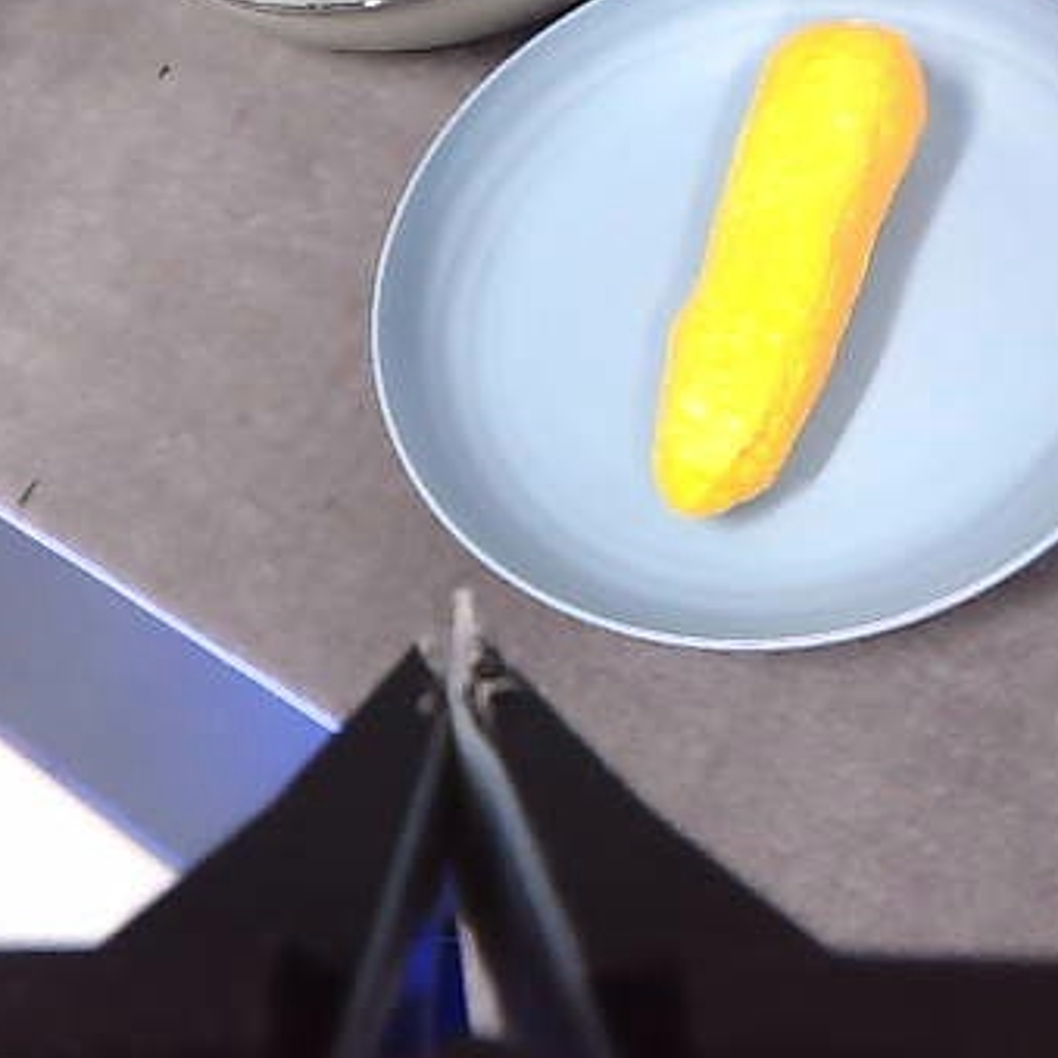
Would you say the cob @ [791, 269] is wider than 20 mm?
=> yes
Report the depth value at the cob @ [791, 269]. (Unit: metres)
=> The cob @ [791, 269] sits about 0.323 m away.
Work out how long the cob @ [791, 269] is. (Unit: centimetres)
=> Around 13.0 cm long.
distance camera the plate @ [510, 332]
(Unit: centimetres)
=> I'd say 37.7 cm.
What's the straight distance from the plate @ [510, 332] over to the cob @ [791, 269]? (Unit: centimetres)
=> I'd say 8.3 cm.
